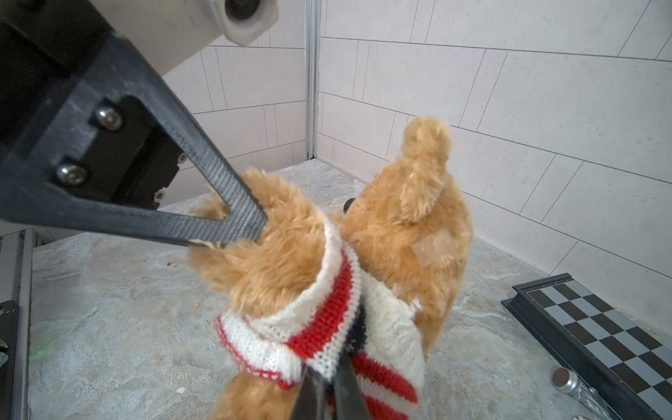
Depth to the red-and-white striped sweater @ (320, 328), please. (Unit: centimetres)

The camera is 7.9 cm from the red-and-white striped sweater @ (320, 328).

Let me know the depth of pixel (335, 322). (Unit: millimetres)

About 80 mm from the camera.

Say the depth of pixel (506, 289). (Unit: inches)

Roughly 16.8 in.

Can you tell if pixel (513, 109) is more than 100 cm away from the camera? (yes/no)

no

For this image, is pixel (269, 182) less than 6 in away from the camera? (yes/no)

yes

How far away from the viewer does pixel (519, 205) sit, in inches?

Roughly 19.0 in from the viewpoint.

